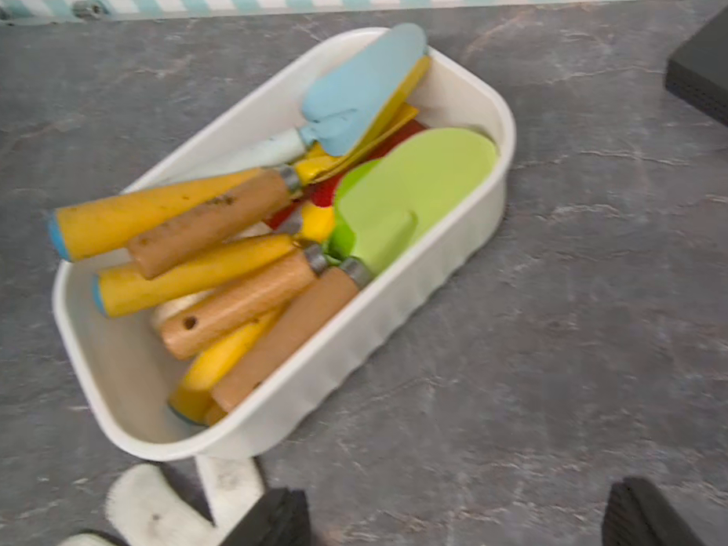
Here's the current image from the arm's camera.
[request] The light blue shovel at (366, 87) is less than 30 inches from camera, true?
A) No
B) Yes
[reply] B) Yes
[request] depth of the green shovel at (413, 181)
A) 11 inches
B) 4 inches
C) 6 inches
D) 20 inches
[reply] A) 11 inches
[request] Could you estimate how much farther point (502, 36) is from the camera than point (396, 405)?
A) 8 inches
B) 15 inches
C) 29 inches
D) 4 inches
[reply] D) 4 inches
[request] Quick one: depth of point (571, 188)?
A) 18 inches
B) 27 inches
C) 12 inches
[reply] C) 12 inches
[request] So how far is the green shovel at (413, 181) from the light blue shovel at (366, 87)?
A) 3 inches
B) 2 inches
C) 1 inch
D) 5 inches
[reply] A) 3 inches
[request] Tell which is farther away: point (579, 395) or point (268, 158).
A) point (268, 158)
B) point (579, 395)
[reply] A) point (268, 158)
[request] Estimate how far from the lens point (547, 250) is.
A) 37 inches
B) 25 inches
C) 12 inches
D) 17 inches
[reply] C) 12 inches
[request] Point (424, 159) is less than 9 inches from camera, true?
A) No
B) Yes
[reply] A) No
